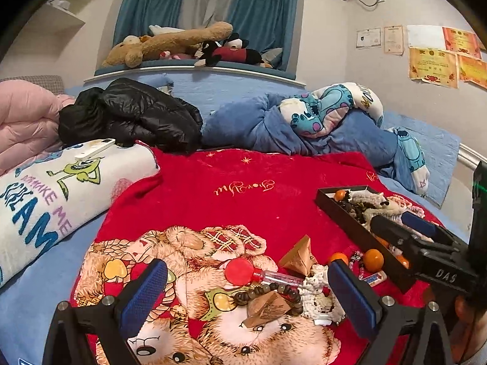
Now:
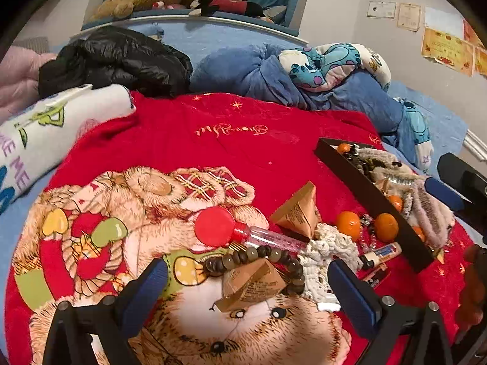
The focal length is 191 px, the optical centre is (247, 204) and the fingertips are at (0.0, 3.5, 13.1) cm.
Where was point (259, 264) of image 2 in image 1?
[271, 294]
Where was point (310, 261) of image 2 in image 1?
[306, 291]
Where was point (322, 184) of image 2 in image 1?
[319, 231]
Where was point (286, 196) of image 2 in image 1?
[290, 246]
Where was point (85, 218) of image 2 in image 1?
[140, 266]
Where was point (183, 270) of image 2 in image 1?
[220, 301]
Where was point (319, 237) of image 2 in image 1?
[313, 274]
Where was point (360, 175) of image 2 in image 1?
[352, 219]
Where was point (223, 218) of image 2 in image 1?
[244, 265]
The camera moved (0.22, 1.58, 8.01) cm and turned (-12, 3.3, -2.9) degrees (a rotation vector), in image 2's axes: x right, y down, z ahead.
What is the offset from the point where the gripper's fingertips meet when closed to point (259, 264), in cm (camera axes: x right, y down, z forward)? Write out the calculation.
Match in image 1: (271, 294)
Lens distortion: too large to triangulate
Depth ~ 11.4 cm
Right of the camera = (x - centre x) * depth / focal length = (259 - 247) * 11.4 / 191 = 0.7 cm
Down from the camera = (y - centre y) * depth / focal length = (264 - 204) * 11.4 / 191 = 3.6 cm
From the fingertips = (right, down, depth) - fingertips = (0.7, 3.6, 11.4) - (0.0, 3.5, 13.1) = (0.7, 0.1, -1.7) cm
Between the fingers? yes
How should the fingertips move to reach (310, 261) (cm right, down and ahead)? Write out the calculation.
Match in image 1: (306, 291)
Lens distortion: too large to triangulate
Depth ~ 14.7 cm
Right of the camera ~ 5.2 cm
Down from the camera ~ 4.7 cm
From the fingertips = (right, down, depth) - fingertips = (5.2, 4.7, 14.7) - (0.0, 3.5, 13.1) = (5.2, 1.2, 1.6) cm
Between the fingers? no
